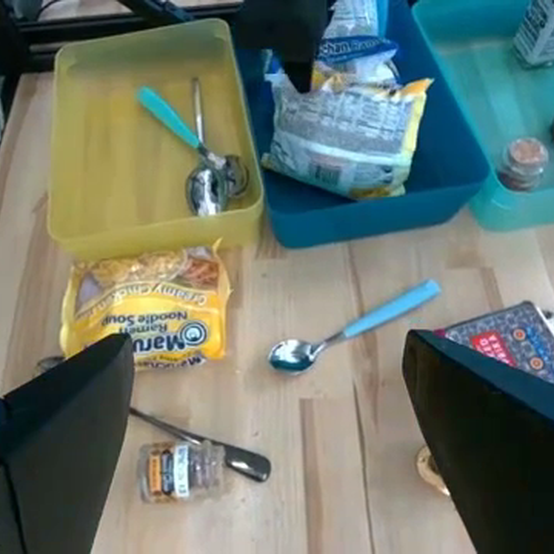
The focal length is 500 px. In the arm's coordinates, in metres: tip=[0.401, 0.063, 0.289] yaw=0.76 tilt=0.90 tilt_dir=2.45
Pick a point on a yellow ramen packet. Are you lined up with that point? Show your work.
Yellow ramen packet: pixel (151, 294)
Where the gripper would land if lowered straight down: (311, 503)
Error right in the picture ≈ -0.115 m
Error up in the picture ≈ 0.151 m
Picture right, in the arm's axes = (cos(yaw), sin(yaw)) = (cos(0.76), sin(0.76)) = (0.725, 0.689)
Picture up, in the arm's axes = (-sin(yaw), cos(yaw)) = (-0.689, 0.725)
Move = error right × picture right + error up × picture up = -0.115 × (0.725, 0.689) + 0.151 × (-0.689, 0.725) = (-0.187, 0.030) m
Goal = tip + move = (0.401, 0.063) + (-0.187, 0.030) = (0.214, 0.093) m
Distance to move = √((-0.187)² + 0.030²) = 0.189 m
Lined up (within 0.02 m)? 0.189 ≥ 0.02, so no
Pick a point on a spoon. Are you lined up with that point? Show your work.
Spoon: pixel (294, 353)
Where the gripper would land if lowered straight down: (311, 503)
Error right in the picture ≈ -0.004 m
Error up in the picture ≈ 0.109 m
Picture right, in the arm's axes = (cos(yaw), sin(yaw)) = (cos(0.76), sin(0.76)) = (0.725, 0.689)
Picture up, in the arm's axes = (-sin(yaw), cos(yaw)) = (-0.689, 0.725)
Move = error right × picture right + error up × picture up = -0.004 × (0.725, 0.689) + 0.109 × (-0.689, 0.725) = (-0.078, 0.076) m
Goal = tip + move = (0.401, 0.063) + (-0.078, 0.076) = (0.323, 0.139) m
Distance to move = √((-0.078)² + 0.076²) = 0.109 m
Lined up (within 0.02 m)? 0.109 ≥ 0.02, so no
